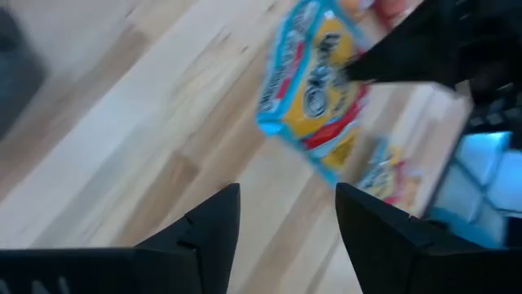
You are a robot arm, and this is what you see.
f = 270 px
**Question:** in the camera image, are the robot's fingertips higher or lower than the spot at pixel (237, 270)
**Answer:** The robot's fingertips are higher in the camera image.

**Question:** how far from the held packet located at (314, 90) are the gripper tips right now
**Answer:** Around 4.7 in, I'd say.

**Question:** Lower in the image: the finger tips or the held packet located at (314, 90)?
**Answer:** In the image, the finger tips appear lower than the held packet located at (314, 90).

